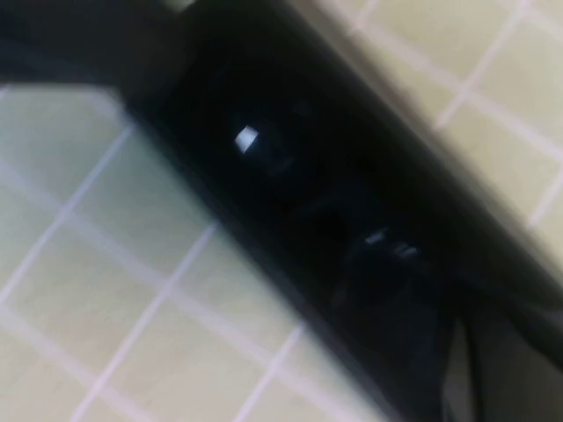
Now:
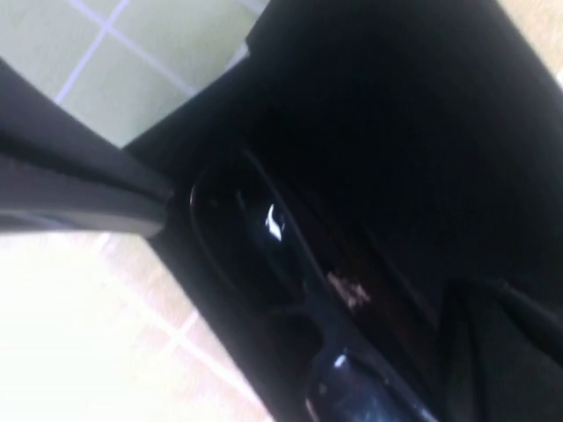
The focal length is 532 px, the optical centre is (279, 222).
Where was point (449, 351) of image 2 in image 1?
on the gripper
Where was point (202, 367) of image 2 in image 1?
[196, 319]
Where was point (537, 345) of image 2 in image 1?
on the gripper
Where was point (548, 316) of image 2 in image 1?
on the gripper
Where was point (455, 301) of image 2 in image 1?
on the gripper
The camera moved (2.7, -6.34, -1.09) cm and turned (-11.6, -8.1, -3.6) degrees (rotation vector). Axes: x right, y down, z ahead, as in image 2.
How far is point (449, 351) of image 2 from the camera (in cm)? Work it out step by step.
Same point in image 1: it moves with the camera, so can't triangulate
Depth by eye: about 11.3 cm
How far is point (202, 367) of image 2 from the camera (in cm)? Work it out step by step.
Same point in image 1: (196, 319)
Lens distortion: small
Without the rotation = (196, 319) rotated by (11.6, 8.1, 3.6) degrees = (270, 207)
Parallax in y = 207 - 367 = -160 px
Pixels from centre = 207 - 222 = -15 px
Depth = (focal length * move down - pixels from centre * move ahead) / parallax = (532 * (-6.34) - (-15) * (-1.09)) / (-160) = (-3372.88 - 16.35) / (-160) = -3389.23 / (-160) = 21.2 cm
